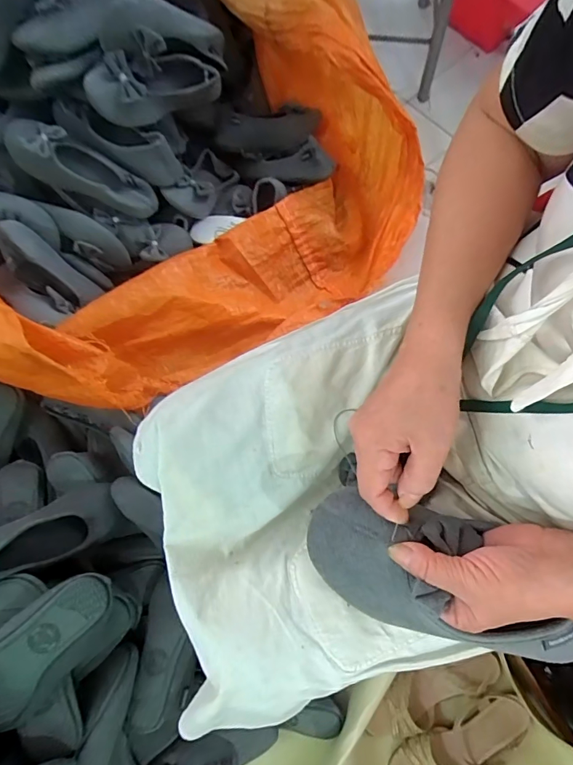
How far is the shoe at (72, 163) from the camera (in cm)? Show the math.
Opposite edges: (6, 126), (151, 216)
Actual span across the view ≈ 31.0 cm
Span in the image = √((151 - 6)² + (216 - 126)²) = 171 px
Focal length ≈ 430 px
Depth = focal length · actual span / span in the image = 430 · 31.0 / 171 = 78.0 cm
